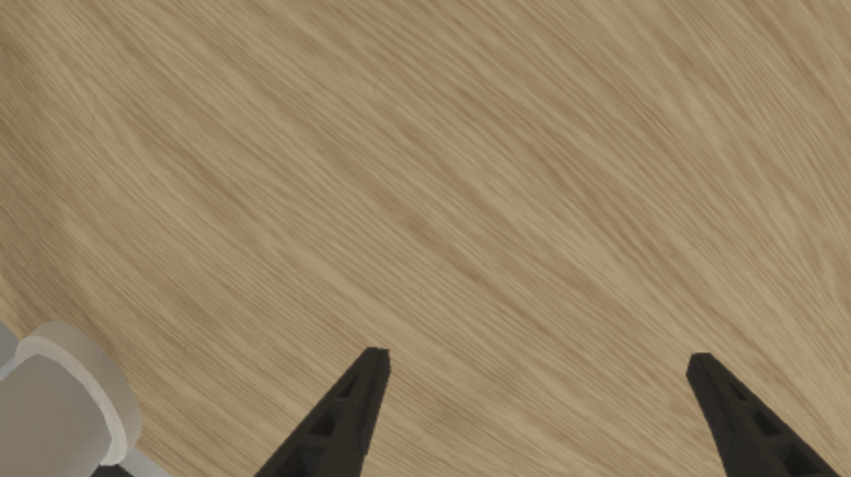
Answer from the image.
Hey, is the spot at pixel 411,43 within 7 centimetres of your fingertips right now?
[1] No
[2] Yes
[1]
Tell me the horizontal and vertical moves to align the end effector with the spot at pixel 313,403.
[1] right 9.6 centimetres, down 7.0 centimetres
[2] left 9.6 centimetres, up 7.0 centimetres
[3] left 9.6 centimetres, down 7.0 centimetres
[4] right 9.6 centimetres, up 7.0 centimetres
[3]
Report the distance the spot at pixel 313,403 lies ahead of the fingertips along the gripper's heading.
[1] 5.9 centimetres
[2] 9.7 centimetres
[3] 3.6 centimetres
[1]
